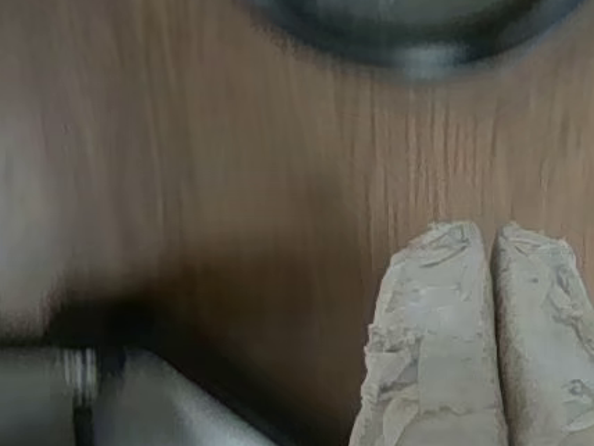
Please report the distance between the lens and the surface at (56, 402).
The depth is 53.9 centimeters.
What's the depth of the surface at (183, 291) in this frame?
Maybe 78.7 centimeters.
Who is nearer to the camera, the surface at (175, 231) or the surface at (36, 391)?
The surface at (36, 391) is nearer the lens.
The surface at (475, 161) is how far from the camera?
Around 71.3 centimeters.
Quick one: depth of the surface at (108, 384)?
That's 52.6 centimeters.
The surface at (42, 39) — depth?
Approximately 79.3 centimeters.
